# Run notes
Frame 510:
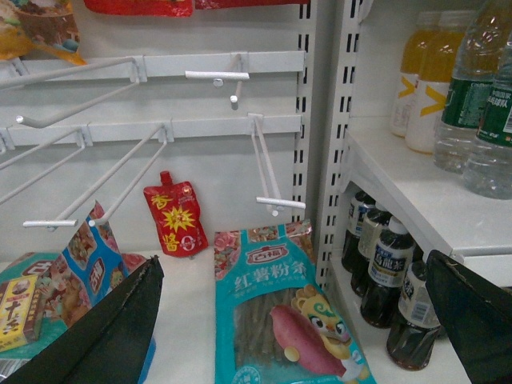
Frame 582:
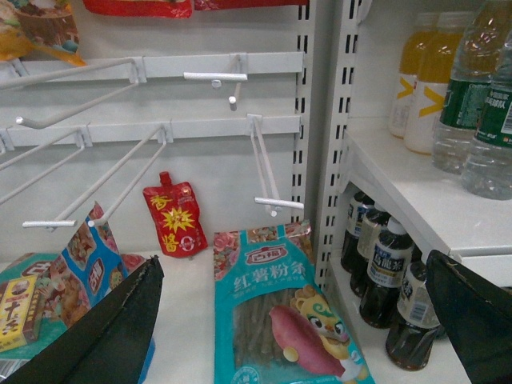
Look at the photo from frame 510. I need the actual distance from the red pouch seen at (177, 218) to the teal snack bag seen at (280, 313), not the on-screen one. 28 cm
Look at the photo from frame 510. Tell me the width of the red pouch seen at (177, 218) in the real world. 9 cm
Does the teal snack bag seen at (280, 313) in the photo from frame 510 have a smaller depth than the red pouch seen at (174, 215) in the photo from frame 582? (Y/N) Y
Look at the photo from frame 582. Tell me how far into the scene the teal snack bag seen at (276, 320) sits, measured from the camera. 46 cm
